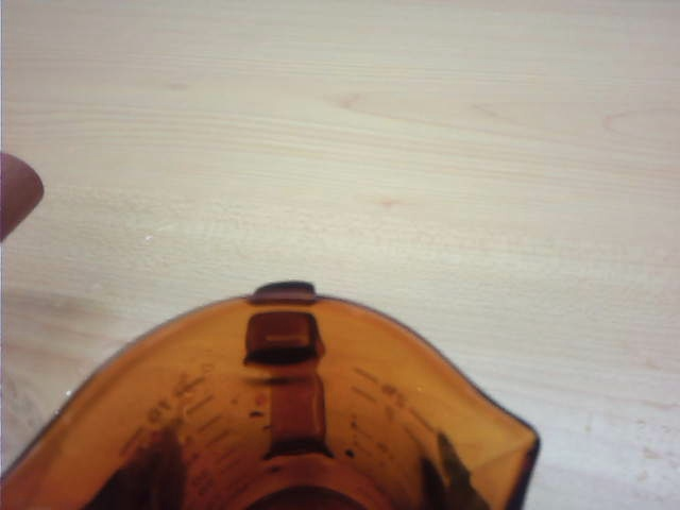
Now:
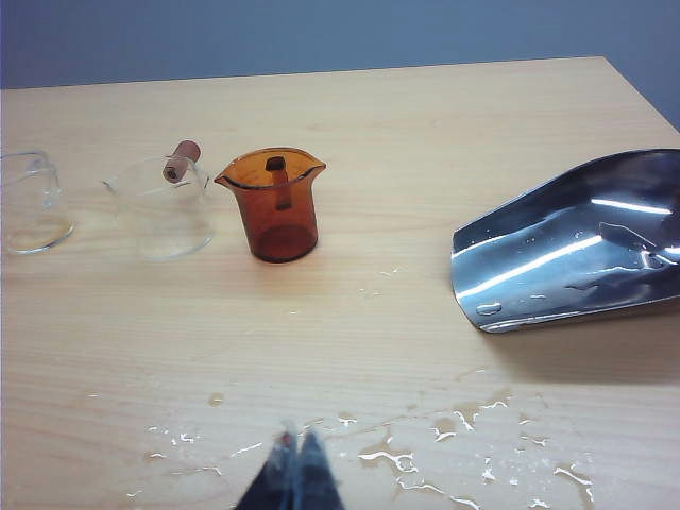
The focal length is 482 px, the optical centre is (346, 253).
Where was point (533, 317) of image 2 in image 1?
out of view
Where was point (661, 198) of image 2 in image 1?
out of view
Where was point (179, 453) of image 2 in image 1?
out of view
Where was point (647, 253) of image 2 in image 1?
out of view
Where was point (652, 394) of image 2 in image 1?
out of view
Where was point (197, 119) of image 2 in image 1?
[118, 54]
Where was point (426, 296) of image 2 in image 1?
out of view
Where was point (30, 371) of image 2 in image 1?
out of view
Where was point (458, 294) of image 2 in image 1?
out of view
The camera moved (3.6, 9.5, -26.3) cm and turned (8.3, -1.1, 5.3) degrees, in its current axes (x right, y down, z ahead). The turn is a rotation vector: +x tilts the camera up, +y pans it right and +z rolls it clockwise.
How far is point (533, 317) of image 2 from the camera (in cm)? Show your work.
In image 1: out of view, so can't triangulate
Depth by eye ≈ 25.7 cm
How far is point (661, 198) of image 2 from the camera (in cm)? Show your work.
In image 1: out of view, so can't triangulate
Depth by eye ≈ 29.8 cm
